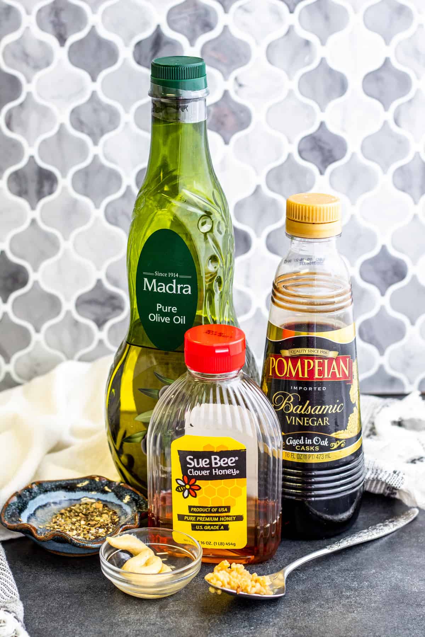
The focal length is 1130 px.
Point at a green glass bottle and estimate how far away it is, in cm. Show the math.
Position in the image: (169, 260)
Opposite edges: (137, 489), (198, 59)
Apparent size = sqrt((198 - 137)**2 + (489 - 59)**2) = 434 px
True size ~ 27.8 cm
Depth = focal length * true size / apparent size = 1130 * 27.8 / 434 = 72.4 cm
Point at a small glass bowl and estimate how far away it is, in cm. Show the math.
Position in the image: (169, 555)
Opposite edges: (102, 571), (201, 555)
Apparent size = sqrt((201 - 102)**2 + (571 - 555)**2) = 100 px
True size ~ 6.1 cm
Depth = focal length * true size / apparent size = 1130 * 6.1 / 100 = 68.9 cm
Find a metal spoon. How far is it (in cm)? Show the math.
Position in the image: (324, 551)
Opposite edges: (228, 594), (418, 509)
Apparent size = sqrt((418 - 228)**2 + (594 - 509)**2) = 208 px
True size ~ 13.4 cm
Depth = focal length * true size / apparent size = 1130 * 13.4 / 208 = 72.8 cm
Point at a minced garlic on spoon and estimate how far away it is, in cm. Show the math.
Position in the image: (237, 579)
Opposite edges: (208, 573), (269, 586)
Apparent size = sqrt((269 - 208)**2 + (586 - 573)**2) = 62 px
True size ~ 3.8 cm
Depth = focal length * true size / apparent size = 1130 * 3.8 / 62 = 69.3 cm
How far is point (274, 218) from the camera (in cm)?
90.7
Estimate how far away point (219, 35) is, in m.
0.85
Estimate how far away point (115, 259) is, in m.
0.92
